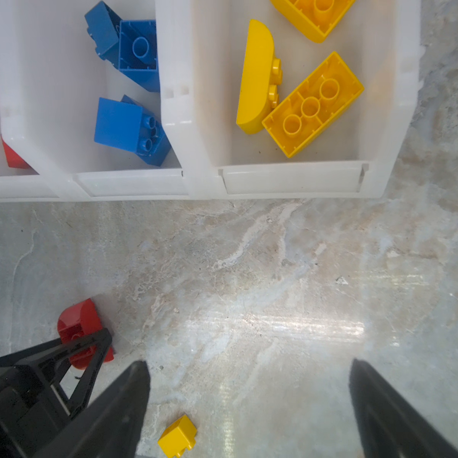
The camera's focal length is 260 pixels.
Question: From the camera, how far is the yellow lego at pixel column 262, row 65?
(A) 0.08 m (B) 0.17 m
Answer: (B) 0.17 m

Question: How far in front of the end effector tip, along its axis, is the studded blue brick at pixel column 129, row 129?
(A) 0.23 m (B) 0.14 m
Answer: (B) 0.14 m

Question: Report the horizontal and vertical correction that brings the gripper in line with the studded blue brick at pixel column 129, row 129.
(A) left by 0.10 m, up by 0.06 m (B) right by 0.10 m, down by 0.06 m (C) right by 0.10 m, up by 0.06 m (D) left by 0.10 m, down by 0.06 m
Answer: (A) left by 0.10 m, up by 0.06 m

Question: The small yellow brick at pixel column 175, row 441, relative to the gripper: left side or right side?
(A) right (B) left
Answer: (B) left

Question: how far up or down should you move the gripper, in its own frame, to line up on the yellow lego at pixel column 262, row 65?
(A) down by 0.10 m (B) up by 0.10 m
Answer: (B) up by 0.10 m

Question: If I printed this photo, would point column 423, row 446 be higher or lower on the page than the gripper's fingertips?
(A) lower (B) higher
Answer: (A) lower

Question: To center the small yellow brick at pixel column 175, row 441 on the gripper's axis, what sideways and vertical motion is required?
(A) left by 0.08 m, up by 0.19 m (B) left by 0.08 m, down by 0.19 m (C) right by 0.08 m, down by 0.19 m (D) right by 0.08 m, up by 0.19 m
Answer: (B) left by 0.08 m, down by 0.19 m

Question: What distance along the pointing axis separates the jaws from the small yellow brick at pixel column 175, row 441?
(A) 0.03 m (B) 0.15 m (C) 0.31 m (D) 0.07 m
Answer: (D) 0.07 m

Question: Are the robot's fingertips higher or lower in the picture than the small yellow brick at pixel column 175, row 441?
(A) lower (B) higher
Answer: (B) higher

